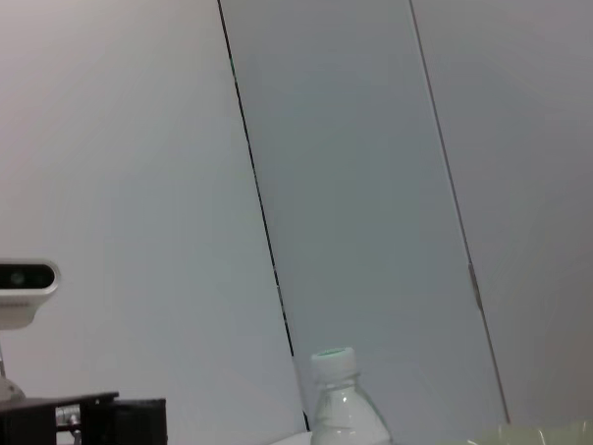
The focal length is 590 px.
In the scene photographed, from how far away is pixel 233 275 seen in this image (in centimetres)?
92.1

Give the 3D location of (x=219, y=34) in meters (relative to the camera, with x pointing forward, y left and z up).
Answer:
(0.993, 0.127, 0.310)

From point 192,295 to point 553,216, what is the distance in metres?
0.530

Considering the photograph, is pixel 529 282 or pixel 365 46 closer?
pixel 529 282

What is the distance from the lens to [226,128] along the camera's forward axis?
3.166 feet

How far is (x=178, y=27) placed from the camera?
3.138 feet

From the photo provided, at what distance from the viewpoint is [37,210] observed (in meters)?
0.797

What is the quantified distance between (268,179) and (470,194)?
40.6 centimetres

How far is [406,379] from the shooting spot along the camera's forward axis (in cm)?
72.7

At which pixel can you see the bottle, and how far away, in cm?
(344, 413), 40.0 cm

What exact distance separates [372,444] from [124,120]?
645 millimetres

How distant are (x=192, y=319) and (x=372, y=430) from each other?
518mm

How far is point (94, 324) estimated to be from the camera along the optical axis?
0.806 m

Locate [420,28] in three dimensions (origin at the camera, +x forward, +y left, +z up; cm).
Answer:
(64.3, -13.3, 20.7)

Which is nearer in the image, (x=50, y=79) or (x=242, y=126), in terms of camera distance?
(x=50, y=79)

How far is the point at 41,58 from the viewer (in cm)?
83.9

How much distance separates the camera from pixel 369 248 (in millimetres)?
756
